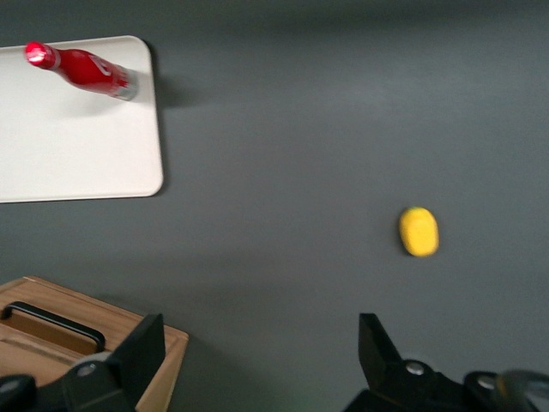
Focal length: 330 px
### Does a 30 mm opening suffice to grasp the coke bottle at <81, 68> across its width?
No

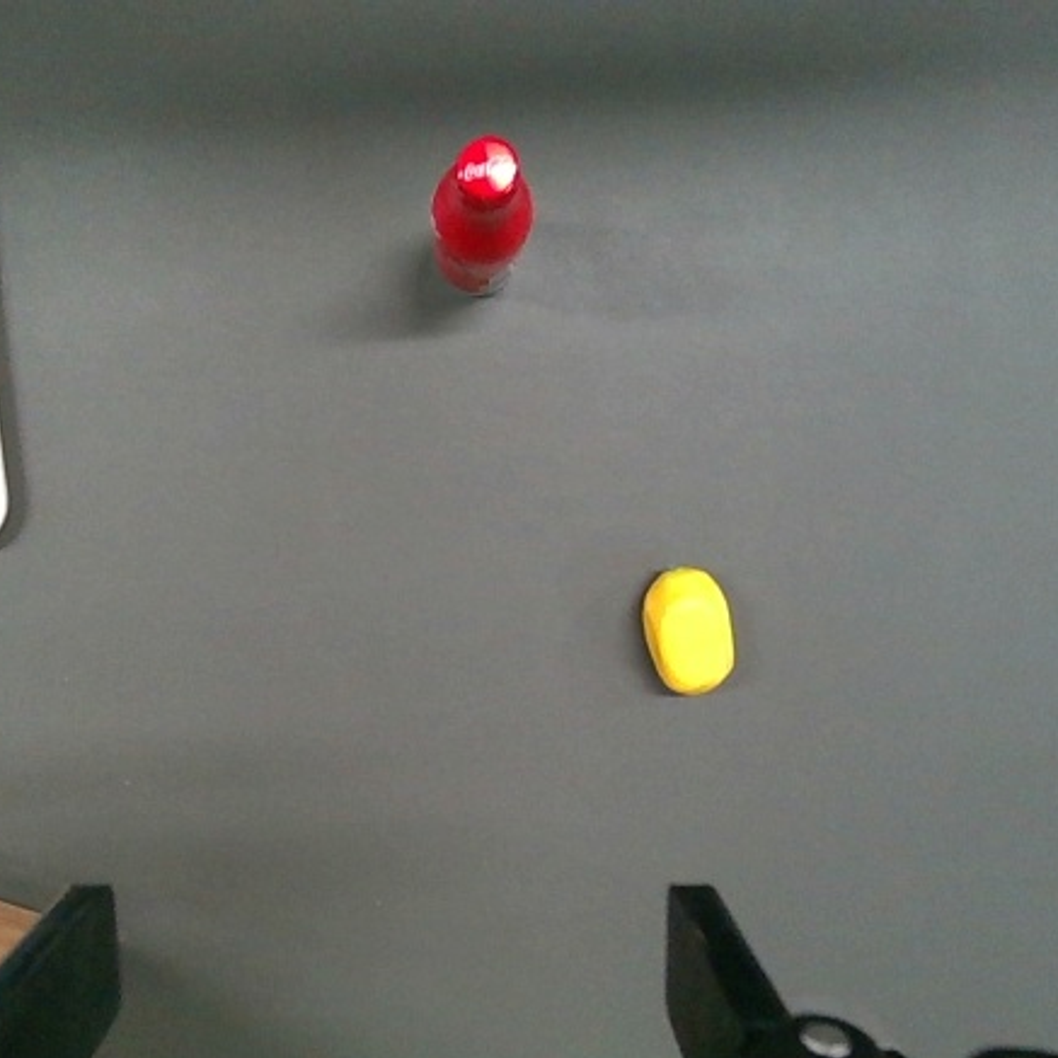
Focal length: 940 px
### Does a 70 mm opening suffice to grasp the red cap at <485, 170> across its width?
Yes

